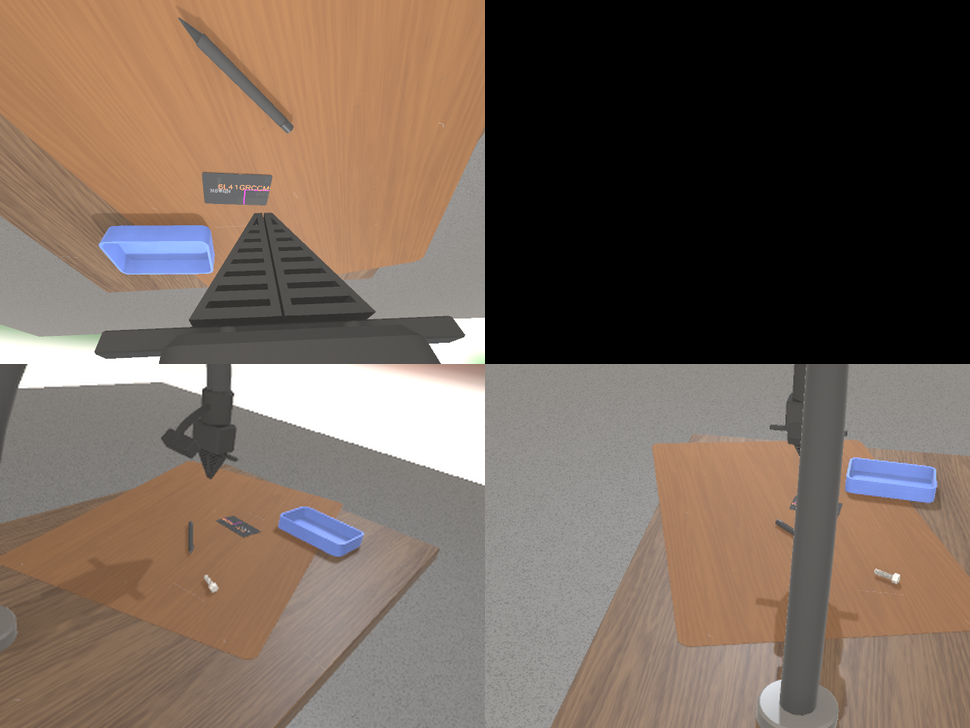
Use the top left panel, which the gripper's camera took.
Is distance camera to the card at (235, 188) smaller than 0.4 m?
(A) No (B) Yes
B
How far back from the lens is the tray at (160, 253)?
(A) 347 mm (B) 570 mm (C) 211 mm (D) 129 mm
A
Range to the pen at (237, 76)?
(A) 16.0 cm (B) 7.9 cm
A
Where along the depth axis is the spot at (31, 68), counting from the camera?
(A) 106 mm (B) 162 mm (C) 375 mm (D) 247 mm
B
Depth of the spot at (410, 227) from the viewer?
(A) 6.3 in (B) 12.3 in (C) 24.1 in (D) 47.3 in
B
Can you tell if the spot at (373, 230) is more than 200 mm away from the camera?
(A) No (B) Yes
B
